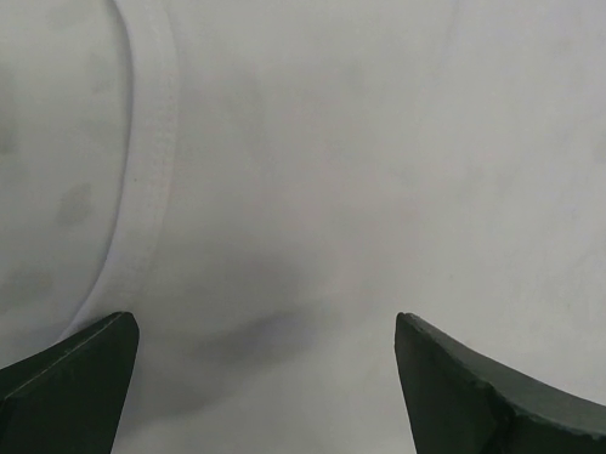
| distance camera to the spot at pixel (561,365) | 25.2cm. |
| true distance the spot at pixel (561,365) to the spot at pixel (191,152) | 22.3cm. |
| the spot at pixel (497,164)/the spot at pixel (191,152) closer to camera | The spot at pixel (191,152). |
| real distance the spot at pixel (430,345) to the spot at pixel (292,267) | 7.0cm. |
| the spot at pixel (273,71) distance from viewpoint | 16.3cm. |
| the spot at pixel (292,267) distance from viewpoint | 17.3cm. |
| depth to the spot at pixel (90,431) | 11.0cm. |
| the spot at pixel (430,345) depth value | 11.4cm. |
